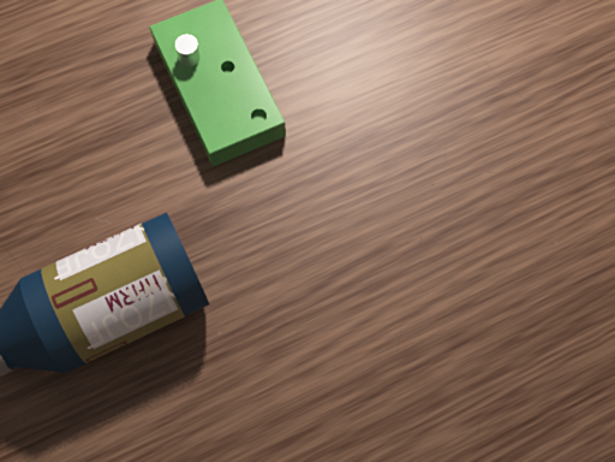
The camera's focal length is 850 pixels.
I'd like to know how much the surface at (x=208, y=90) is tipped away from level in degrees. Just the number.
0
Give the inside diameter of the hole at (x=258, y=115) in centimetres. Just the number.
1
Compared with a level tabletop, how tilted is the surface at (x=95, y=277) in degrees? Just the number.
5
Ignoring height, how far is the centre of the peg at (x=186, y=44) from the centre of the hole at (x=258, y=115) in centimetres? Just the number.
6
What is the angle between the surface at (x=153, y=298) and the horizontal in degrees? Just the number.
43
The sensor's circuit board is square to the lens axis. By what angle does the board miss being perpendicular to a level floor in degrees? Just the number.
71
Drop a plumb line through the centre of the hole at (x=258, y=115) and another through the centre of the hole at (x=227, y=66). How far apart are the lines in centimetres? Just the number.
4
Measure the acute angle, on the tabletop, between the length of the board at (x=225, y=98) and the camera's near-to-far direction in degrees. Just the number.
26
